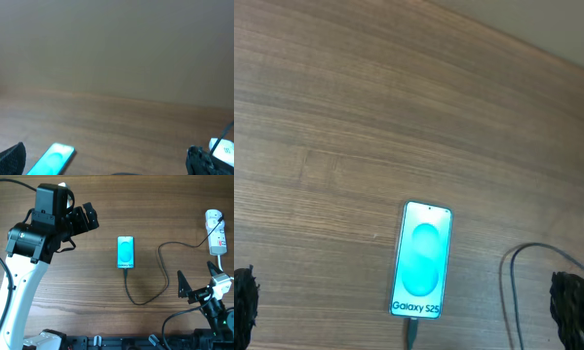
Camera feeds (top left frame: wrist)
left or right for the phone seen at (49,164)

Left.

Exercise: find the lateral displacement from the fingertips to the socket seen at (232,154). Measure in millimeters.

252 mm right.

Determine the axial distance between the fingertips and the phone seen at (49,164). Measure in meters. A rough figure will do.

About 0.21 m.

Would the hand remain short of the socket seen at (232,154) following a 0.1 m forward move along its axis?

Yes.

